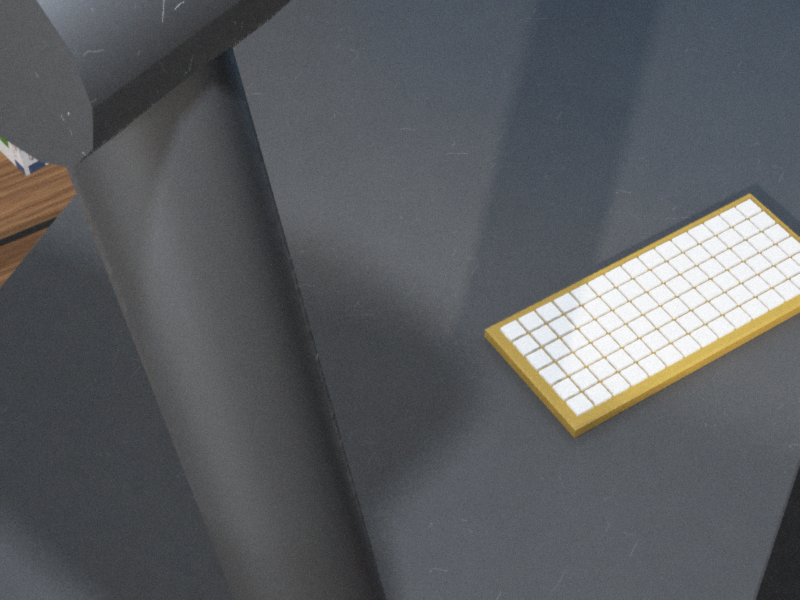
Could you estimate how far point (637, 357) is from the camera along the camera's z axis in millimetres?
1300

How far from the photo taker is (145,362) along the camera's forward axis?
2.336 ft

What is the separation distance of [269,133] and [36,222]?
531mm

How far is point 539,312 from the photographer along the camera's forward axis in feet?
4.381

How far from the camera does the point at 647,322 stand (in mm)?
1326

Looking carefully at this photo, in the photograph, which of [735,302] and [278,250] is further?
[735,302]

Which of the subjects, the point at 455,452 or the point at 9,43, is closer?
the point at 9,43

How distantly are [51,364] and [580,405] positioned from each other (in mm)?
456

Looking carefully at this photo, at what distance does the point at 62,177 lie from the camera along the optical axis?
1972mm

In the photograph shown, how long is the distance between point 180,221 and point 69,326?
754 mm

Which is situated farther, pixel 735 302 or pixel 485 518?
pixel 735 302

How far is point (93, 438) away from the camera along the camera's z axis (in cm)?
127.6

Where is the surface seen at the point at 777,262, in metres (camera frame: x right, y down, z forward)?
(0.338, -0.034, 1.371)

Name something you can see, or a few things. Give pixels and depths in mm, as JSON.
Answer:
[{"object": "keyboard", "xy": [655, 314], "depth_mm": 1331}]

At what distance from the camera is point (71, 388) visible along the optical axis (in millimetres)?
1311

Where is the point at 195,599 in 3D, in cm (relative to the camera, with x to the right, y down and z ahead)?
(-15.7, 22.9, 117.4)

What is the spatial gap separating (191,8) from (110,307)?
2.722 ft

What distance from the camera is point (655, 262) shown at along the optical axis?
4.499 ft
